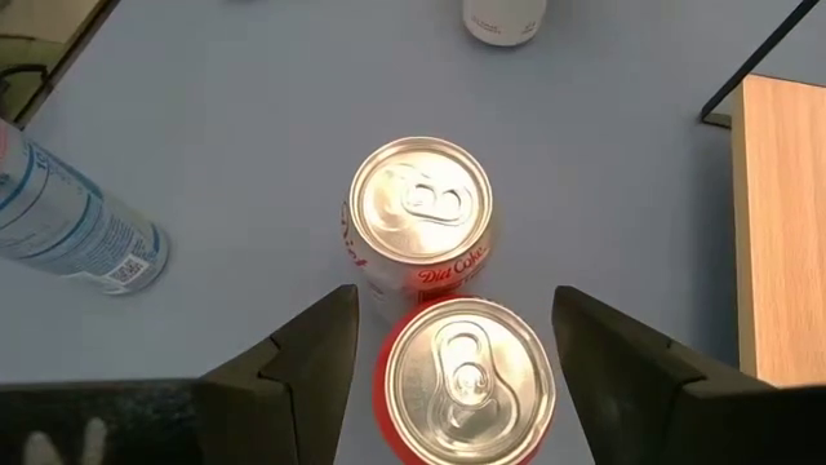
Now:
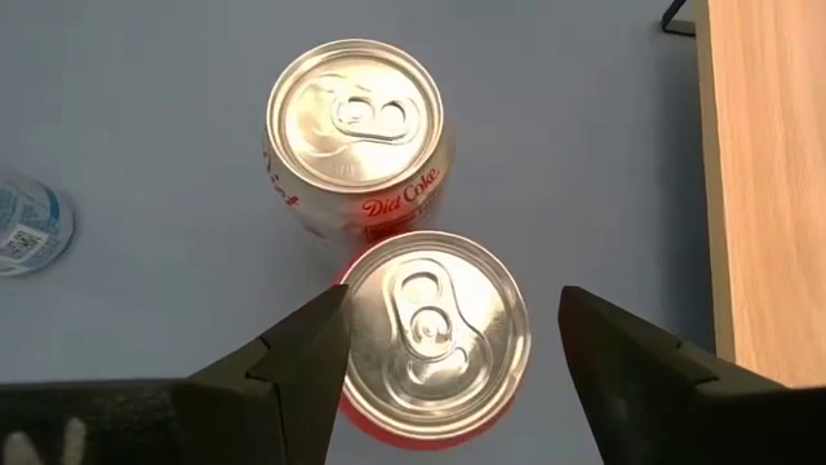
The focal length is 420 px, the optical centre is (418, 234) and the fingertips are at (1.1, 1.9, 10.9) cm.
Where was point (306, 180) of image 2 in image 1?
[375, 248]
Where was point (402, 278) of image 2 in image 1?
[448, 336]
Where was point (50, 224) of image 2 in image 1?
[152, 255]
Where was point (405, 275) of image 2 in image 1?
[451, 334]
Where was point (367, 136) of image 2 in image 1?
[428, 217]
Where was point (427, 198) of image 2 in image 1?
[473, 270]
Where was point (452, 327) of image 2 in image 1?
[488, 382]
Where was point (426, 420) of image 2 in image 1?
[462, 459]
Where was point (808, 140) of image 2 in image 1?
out of view
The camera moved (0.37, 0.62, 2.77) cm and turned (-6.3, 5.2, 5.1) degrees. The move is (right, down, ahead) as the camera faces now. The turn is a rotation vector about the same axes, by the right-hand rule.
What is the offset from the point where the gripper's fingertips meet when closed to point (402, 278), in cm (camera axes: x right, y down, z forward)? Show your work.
Same point in image 1: (448, 336)
Lens distortion: small, but the point shifts too little to triangulate reliably
Estimated depth ≈ 11.2 cm
Right of the camera = (x − centre x) × depth ÷ focal length = (402 − 418) × 11.2 ÷ 420 = -0.4 cm
Down from the camera = (y − centre y) × depth ÷ focal length = (278 − 234) × 11.2 ÷ 420 = 1.2 cm
From the fingertips = (right, down, depth) − fingertips = (-0.4, 1.2, 11.2) − (1.1, 1.9, 10.9) = (-1.5, -0.7, 0.3) cm
Would the fingertips close on that exact spot? maybe
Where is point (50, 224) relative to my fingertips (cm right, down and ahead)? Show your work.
Same point in image 1: (152, 255)
Lens distortion: small
Without the rotation = (152, 255) rotated by (6.3, -5.2, -5.1) degrees = (97, 235)
Disparity in x = 97 − 50 = 47 px
Pixels from centre = 97 − 418 = -321 px
Depth = (focal length × move right − pixels from centre × move ahead) ÷ disparity = (420 × 0.37 − (-321) × 2.77) ÷ 47 = (155.4 − (-889.17)) ÷ 47 = 1044.57 ÷ 47 = 22.2 cm
Right of the camera ≈ -19.7 cm
Down from the camera ≈ -0.6 cm
From the fingertips = (right, down, depth) − fingertips = (-19.7, -0.6, 22.2) − (1.1, 1.9, 10.9) = (-20.8, -2.5, 11.3) cm
Would the fingertips close on that exact spot? no
